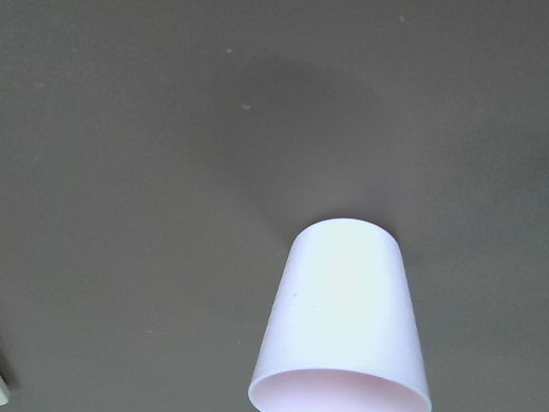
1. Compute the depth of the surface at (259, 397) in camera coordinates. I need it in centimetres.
21 centimetres from the camera.
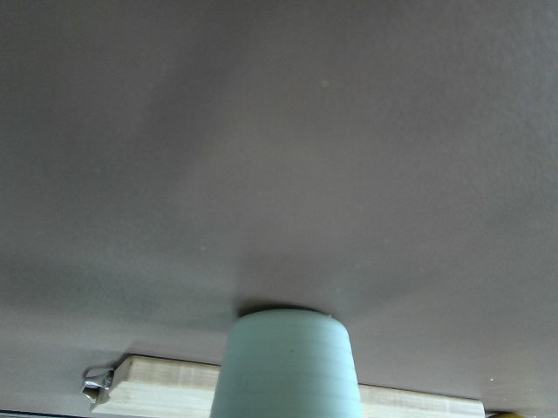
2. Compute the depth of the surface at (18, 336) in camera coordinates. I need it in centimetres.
24 centimetres from the camera.
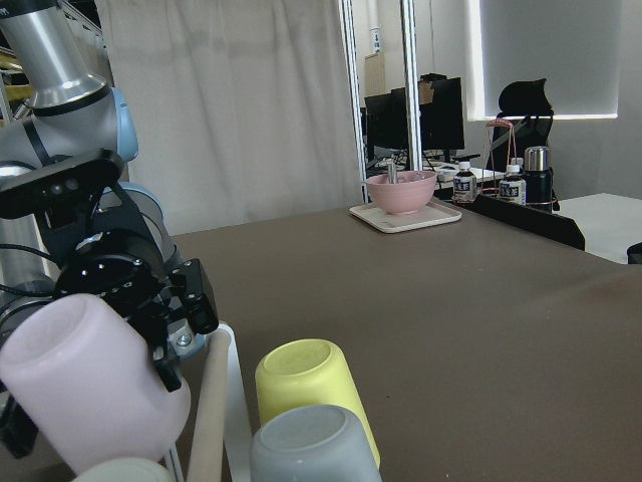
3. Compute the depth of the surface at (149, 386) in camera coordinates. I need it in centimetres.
25 centimetres from the camera.
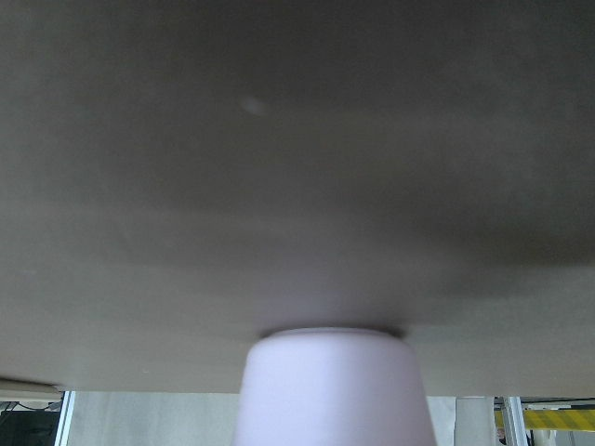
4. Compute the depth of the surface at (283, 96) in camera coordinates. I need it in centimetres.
4 centimetres from the camera.
